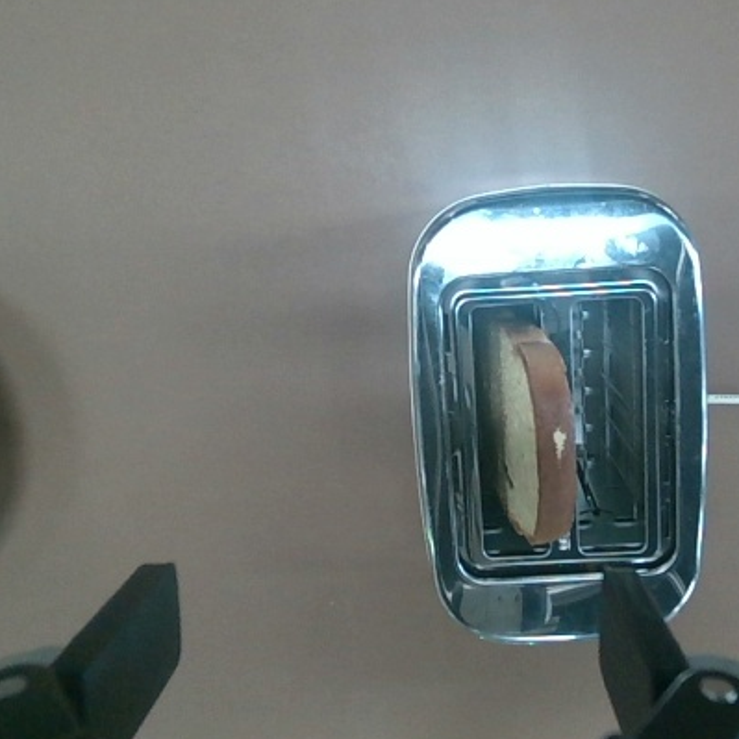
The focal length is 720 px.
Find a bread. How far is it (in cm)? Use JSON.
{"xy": [528, 395], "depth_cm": 33.2}
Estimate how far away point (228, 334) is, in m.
0.563
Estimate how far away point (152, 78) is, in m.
0.536
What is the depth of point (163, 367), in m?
0.569
